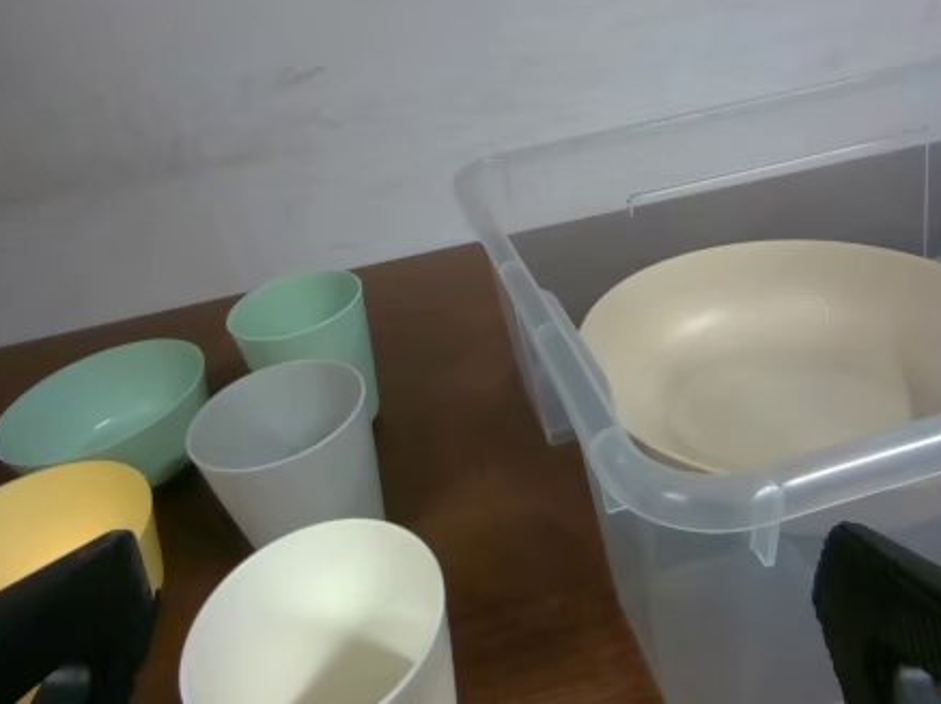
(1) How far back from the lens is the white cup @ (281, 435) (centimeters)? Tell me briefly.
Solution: The white cup @ (281, 435) sits about 33.3 cm away.
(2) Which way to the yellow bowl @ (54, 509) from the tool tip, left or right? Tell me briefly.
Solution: Left, I think.
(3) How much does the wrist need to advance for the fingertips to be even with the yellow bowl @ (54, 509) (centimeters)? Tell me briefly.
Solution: Estimated 19.2 cm.
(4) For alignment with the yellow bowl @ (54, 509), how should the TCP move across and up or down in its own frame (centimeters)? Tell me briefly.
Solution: Shift 21.4 cm to the left and 16.1 cm down.
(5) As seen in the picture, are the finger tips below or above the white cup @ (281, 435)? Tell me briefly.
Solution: In the picture, the finger tips are below the white cup @ (281, 435).
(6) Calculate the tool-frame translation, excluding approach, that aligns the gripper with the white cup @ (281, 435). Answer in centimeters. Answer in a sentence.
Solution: Move the gripper 10.0 cm to the left and 12.4 cm down.
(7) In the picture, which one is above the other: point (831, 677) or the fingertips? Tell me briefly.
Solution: In the picture, the fingertips are above point (831, 677).
